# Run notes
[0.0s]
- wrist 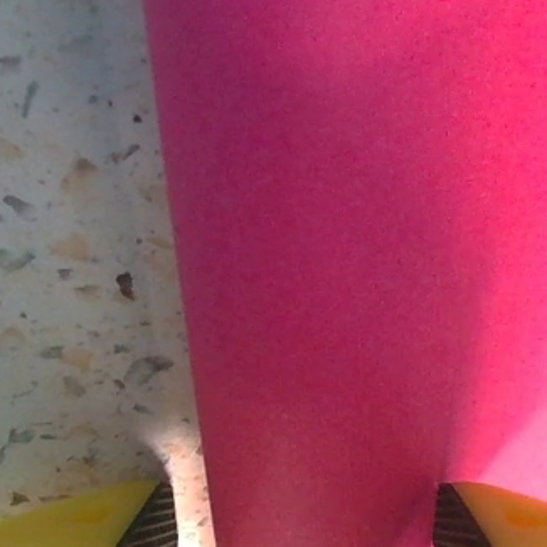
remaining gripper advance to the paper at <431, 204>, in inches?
0.5 inches
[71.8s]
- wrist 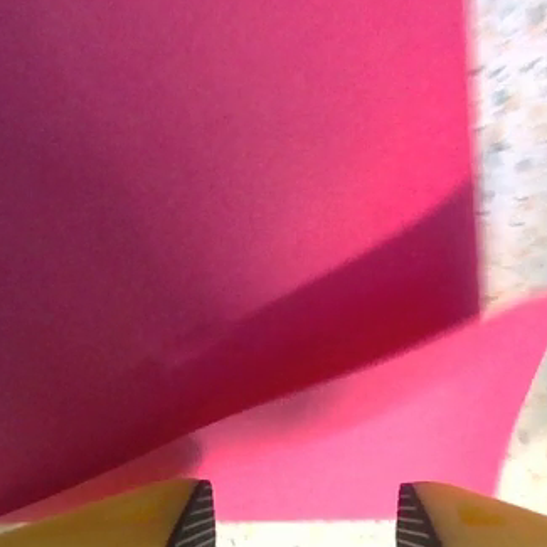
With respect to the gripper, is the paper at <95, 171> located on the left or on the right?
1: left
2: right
1
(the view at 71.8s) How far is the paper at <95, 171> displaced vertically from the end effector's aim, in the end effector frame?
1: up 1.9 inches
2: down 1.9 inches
1
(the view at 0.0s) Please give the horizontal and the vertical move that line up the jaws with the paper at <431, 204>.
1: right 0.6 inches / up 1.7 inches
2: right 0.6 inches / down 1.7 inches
1
